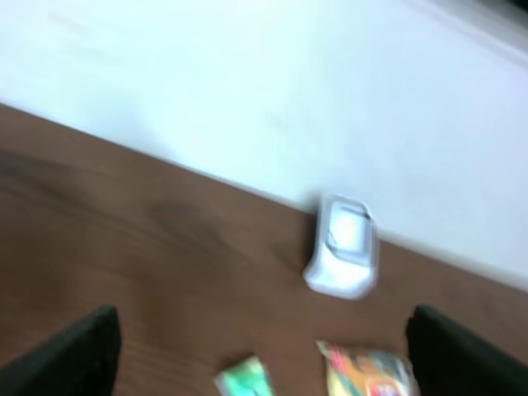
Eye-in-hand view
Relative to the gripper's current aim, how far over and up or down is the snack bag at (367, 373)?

4.8 in to the right, then 11.5 in down.

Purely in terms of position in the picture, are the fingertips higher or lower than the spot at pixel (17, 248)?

Lower.

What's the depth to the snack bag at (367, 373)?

Roughly 16.3 in.

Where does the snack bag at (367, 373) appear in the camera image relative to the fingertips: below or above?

Below.

